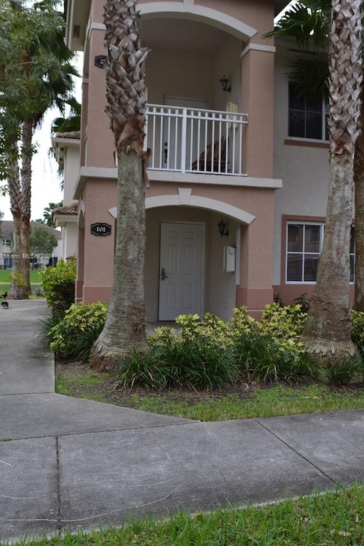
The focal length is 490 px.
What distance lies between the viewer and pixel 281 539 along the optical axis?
3125 mm

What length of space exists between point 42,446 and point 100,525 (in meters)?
1.53

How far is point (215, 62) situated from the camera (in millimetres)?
12558

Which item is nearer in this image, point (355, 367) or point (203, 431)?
point (203, 431)

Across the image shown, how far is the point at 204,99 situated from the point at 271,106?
3.21m

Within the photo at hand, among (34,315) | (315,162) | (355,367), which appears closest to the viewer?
(355,367)

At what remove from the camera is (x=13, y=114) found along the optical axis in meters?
9.31

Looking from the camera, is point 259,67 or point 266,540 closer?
point 266,540

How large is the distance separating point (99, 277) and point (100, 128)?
2.80 metres

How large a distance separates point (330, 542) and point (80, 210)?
9.77m

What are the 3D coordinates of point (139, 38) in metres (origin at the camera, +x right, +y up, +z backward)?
(-0.63, 3.48, -7.20)

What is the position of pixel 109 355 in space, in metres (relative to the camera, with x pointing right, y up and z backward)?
(-1.05, -1.19, -7.20)

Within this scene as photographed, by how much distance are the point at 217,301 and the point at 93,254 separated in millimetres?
3889

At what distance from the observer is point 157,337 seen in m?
7.64

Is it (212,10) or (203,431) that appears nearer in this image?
(203,431)

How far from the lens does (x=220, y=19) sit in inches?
382

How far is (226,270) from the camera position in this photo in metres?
10.9

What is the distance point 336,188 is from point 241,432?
427 cm

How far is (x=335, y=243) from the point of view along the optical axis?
24.8ft

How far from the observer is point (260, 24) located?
997 cm

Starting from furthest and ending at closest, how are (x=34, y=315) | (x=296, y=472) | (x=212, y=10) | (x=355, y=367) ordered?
(x=34, y=315) > (x=212, y=10) > (x=355, y=367) > (x=296, y=472)

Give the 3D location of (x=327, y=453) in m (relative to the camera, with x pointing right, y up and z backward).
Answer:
(1.32, -1.64, -4.53)

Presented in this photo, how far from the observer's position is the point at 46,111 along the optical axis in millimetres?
19871
